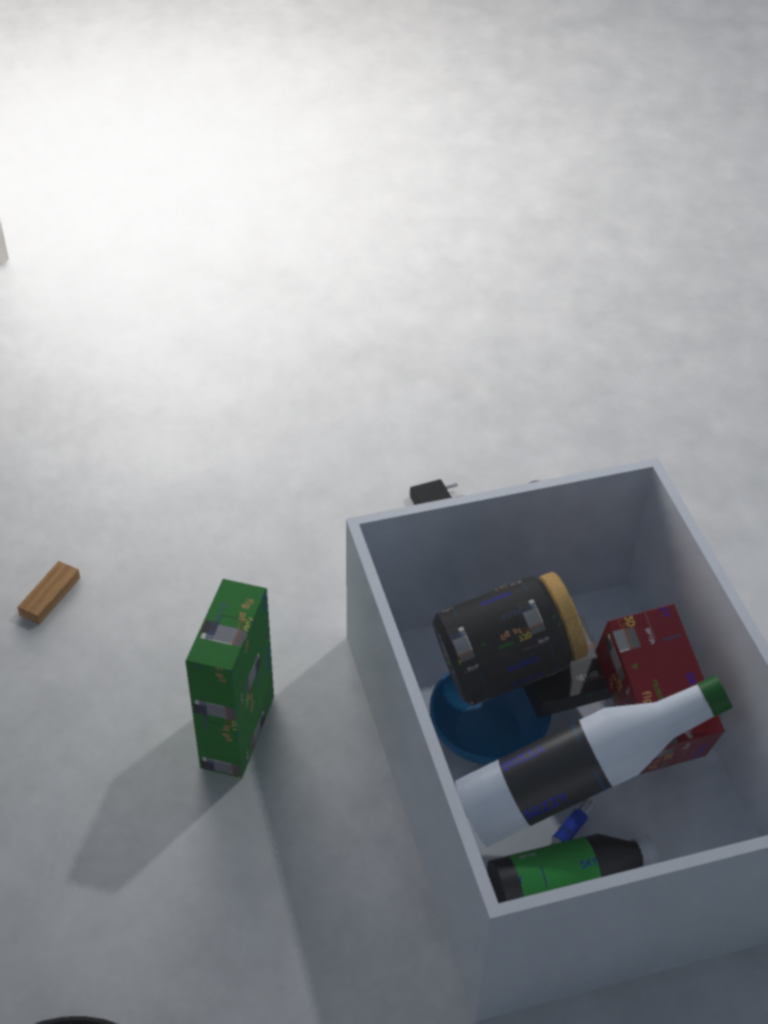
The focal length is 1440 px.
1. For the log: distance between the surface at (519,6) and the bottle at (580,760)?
150 cm
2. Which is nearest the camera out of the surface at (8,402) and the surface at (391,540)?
the surface at (391,540)
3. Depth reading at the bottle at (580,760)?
116 cm
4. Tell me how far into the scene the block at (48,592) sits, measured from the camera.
142 cm
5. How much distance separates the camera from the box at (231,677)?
118 cm
